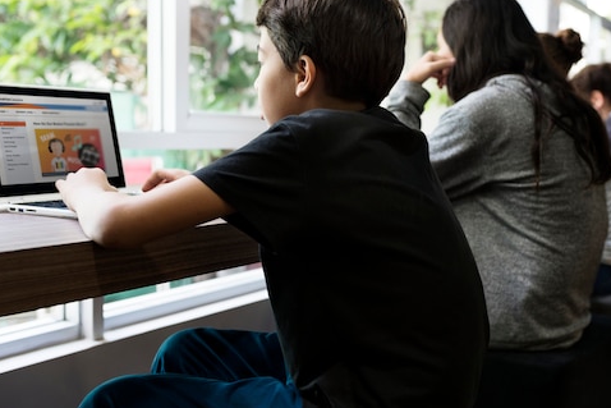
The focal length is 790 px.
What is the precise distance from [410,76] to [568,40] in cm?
65

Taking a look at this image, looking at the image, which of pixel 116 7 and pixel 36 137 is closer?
pixel 36 137

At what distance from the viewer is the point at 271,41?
1.08m

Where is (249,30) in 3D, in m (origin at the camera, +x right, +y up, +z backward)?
(-0.19, 0.59, -2.71)

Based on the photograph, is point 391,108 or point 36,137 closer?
point 36,137

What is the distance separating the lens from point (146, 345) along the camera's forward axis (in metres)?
2.04

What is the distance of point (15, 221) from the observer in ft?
3.68

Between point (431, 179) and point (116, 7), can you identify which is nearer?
point (431, 179)

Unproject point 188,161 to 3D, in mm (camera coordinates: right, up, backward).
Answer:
(-356, 129, -2428)

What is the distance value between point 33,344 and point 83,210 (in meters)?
0.99

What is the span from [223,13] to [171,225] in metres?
1.82

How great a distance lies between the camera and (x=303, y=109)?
1082 millimetres

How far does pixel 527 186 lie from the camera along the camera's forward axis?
5.38 feet

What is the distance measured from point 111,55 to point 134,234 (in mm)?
1462

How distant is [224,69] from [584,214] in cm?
137

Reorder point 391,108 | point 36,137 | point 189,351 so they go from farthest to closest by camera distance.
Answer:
point 391,108 > point 36,137 > point 189,351

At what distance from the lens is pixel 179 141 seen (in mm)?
2305

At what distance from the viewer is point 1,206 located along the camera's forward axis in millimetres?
1260

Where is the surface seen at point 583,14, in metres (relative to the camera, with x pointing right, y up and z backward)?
(2.16, 1.47, -6.08)

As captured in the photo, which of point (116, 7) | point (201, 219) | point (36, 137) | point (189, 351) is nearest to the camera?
point (201, 219)

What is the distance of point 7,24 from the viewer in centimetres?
197

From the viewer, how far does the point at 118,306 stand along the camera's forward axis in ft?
7.08

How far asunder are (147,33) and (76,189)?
1338mm
